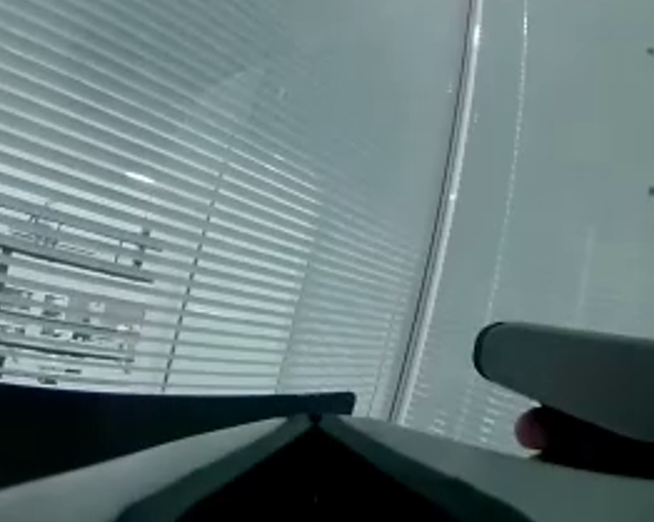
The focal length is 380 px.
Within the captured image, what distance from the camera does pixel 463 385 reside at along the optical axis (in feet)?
2.61

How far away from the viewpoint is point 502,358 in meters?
0.13

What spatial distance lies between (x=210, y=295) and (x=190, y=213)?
4.56 inches

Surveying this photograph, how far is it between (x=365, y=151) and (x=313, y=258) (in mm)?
226

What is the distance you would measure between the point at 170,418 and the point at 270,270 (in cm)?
25.0

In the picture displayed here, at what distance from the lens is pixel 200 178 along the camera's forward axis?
0.46m

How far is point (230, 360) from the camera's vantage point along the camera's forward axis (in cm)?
53.2

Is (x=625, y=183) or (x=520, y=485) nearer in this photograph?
(x=520, y=485)

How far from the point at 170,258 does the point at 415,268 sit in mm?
557

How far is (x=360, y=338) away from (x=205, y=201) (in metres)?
0.42

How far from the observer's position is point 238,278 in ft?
1.72

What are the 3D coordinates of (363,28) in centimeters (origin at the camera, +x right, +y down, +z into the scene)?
(7.0, -43.2, 62.6)

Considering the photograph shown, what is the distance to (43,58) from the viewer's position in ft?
1.00

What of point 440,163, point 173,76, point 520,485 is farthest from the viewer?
point 440,163

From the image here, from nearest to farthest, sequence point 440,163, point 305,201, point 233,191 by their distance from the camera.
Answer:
1. point 233,191
2. point 305,201
3. point 440,163

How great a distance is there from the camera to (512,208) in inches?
31.04

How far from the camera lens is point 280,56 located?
516mm

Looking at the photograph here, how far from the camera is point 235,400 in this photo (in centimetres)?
51.7

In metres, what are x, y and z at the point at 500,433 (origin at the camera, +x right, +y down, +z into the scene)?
(0.362, 0.363, 0.721)

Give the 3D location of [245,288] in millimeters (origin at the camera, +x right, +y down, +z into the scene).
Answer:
(-117, 40, 537)

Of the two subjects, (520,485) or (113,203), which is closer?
(520,485)

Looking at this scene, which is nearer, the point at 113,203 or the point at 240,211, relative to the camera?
the point at 113,203

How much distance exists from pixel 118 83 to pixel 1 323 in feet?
0.97
